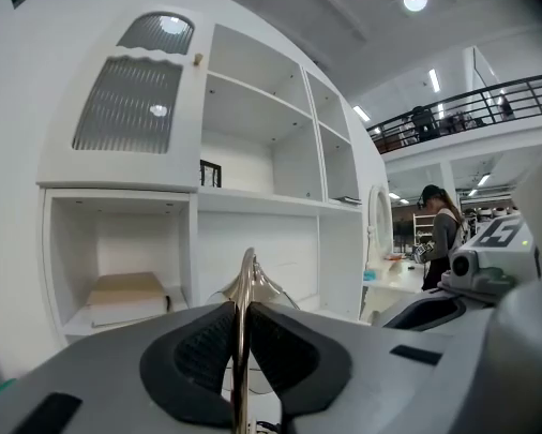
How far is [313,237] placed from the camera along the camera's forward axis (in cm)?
83.8

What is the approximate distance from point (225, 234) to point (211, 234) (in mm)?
51

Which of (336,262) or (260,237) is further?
(336,262)

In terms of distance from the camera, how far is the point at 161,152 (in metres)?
0.233

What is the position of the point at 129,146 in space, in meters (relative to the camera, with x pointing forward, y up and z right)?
(0.200, 0.126, -0.236)

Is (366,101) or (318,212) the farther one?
(366,101)

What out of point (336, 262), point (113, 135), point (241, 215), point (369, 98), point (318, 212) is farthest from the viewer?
point (369, 98)

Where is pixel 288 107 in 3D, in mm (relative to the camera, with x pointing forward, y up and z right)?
(475, 353, 66)

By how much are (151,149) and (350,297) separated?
919mm

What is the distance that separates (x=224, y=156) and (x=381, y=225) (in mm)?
1795

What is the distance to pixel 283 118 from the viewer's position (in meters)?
0.527

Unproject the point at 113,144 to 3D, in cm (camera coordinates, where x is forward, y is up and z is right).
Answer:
(18.3, 12.9, -26.0)

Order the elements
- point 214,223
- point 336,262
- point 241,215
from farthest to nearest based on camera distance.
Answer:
1. point 336,262
2. point 241,215
3. point 214,223

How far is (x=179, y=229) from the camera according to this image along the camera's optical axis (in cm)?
41.1

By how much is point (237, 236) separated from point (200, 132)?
0.379 metres

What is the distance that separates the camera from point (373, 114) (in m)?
3.718

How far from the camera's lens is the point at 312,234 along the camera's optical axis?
0.834m

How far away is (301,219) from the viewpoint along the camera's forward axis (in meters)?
0.793

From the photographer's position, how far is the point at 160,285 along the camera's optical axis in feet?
0.978

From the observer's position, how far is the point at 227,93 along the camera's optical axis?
389 mm

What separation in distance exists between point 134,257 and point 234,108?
55.6 cm

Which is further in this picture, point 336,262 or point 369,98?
point 369,98

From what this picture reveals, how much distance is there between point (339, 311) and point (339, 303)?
0.140 ft
